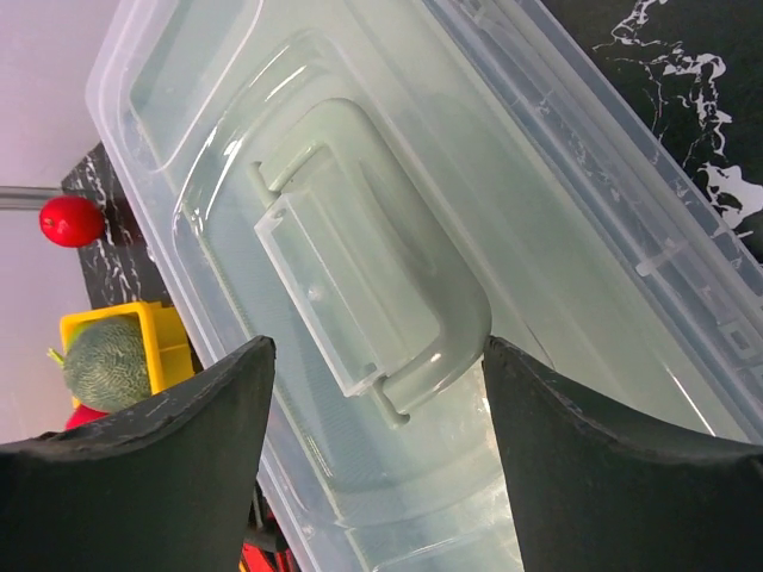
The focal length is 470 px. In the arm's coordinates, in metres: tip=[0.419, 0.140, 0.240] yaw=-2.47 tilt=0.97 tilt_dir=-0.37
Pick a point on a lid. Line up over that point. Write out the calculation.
Lid: pixel (370, 184)
Where the gripper would land: (408, 344)
Gap right in the image ≈ -0.013 m
Gap up in the image ≈ 0.055 m
Image right, in the arm's axes = (cos(yaw), sin(yaw)) = (cos(-2.47), sin(-2.47)) = (-0.783, -0.622)
Image up, in the arm's axes = (-sin(yaw), cos(yaw)) = (0.622, -0.783)
Move = gap right * image right + gap up * image up = -0.013 * (-0.783, -0.622) + 0.055 * (0.622, -0.783) = (0.044, -0.035) m
New position = tip + move = (0.419, 0.140) + (0.044, -0.035) = (0.463, 0.105) m
Distance to move = sqrt(0.044^2 + (-0.035)^2) = 0.056 m
Lined up to begin with (within 0.02 m)? 0.056 >= 0.02, so no
